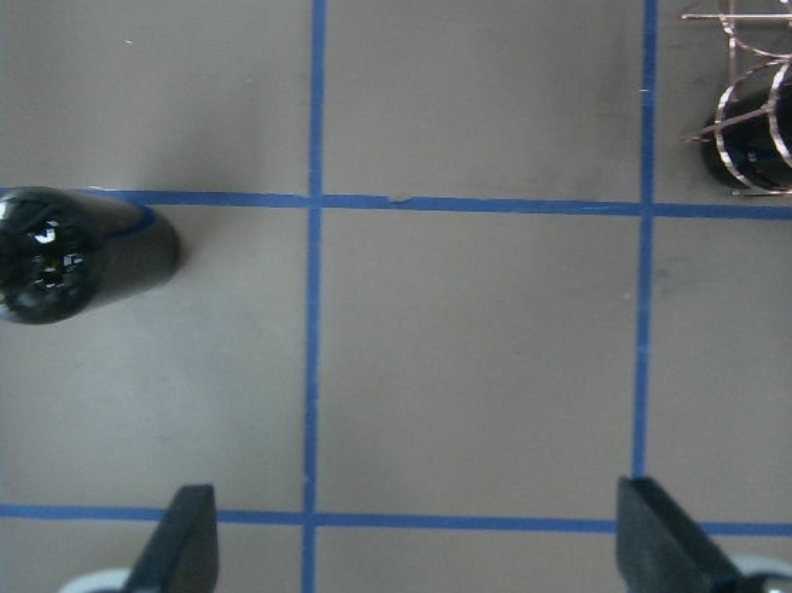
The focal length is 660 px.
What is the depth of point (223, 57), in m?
0.48
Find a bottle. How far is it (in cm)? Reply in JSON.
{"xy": [41, 255], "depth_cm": 31.4}
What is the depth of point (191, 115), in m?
0.48
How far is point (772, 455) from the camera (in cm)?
48.9
